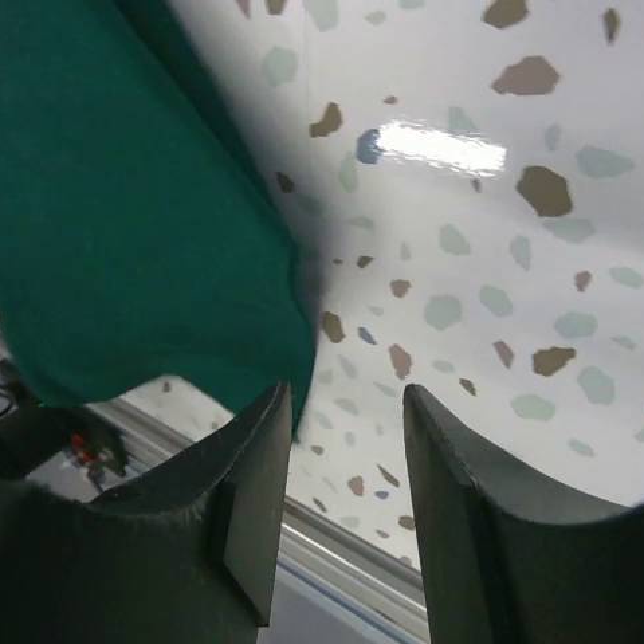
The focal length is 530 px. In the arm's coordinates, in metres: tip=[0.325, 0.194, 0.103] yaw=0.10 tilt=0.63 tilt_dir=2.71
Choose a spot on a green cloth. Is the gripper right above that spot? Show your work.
Green cloth: at (118, 228)
Going straight down, the gripper lands at: (470, 269)
Gap right in the image ≈ -0.160 m
Gap up in the image ≈ 0.000 m
Image right, in the arm's axes = (cos(yaw), sin(yaw)) = (cos(0.10), sin(0.10)) = (0.995, 0.100)
Image up, in the arm's axes = (-sin(yaw), cos(yaw)) = (-0.100, 0.995)
Move = gap right * image right + gap up * image up = -0.160 * (0.995, 0.100) + 0.000 * (-0.100, 0.995) = (-0.159, -0.016) m
Goal = tip + move = (0.325, 0.194) + (-0.159, -0.016) = (0.166, 0.178) m
Distance to move = sqrt((-0.159)^2 + (-0.016)^2) = 0.160 m
Lined up (within 0.02 m)? 0.160 >= 0.02, so no
